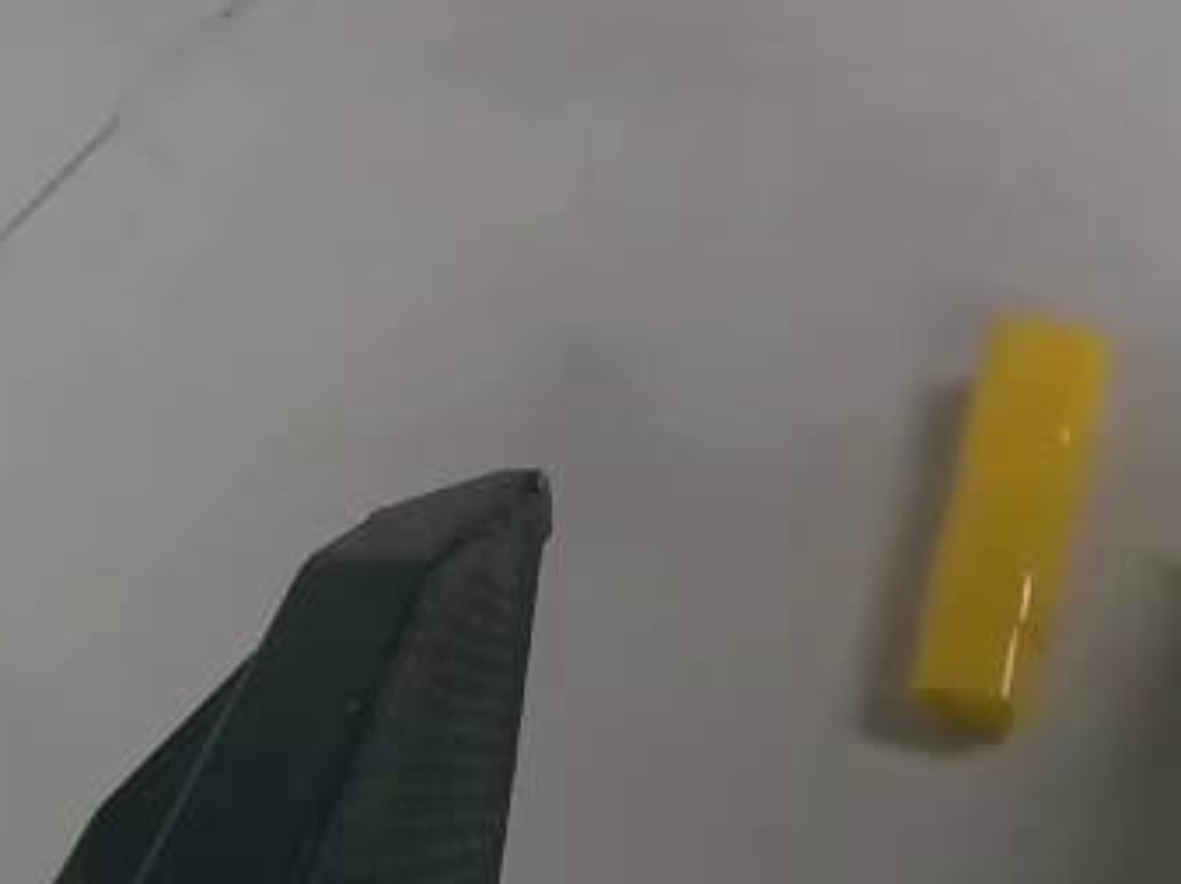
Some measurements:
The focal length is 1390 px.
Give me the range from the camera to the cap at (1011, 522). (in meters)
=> The camera is 0.111 m from the cap at (1011, 522).
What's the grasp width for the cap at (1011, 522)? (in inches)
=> I'd say 0.4 in.
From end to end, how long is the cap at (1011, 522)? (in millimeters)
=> It's about 36 mm long.
